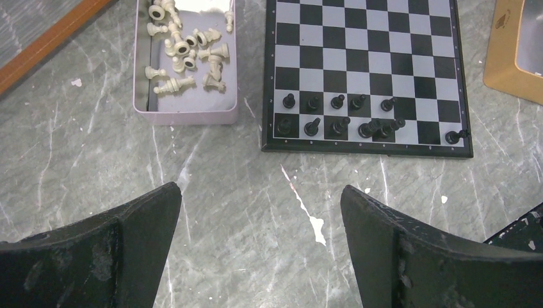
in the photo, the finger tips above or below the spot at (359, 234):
above
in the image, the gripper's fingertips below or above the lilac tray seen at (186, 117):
below
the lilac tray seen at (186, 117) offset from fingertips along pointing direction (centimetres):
16
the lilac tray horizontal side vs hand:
left
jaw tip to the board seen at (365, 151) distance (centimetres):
24
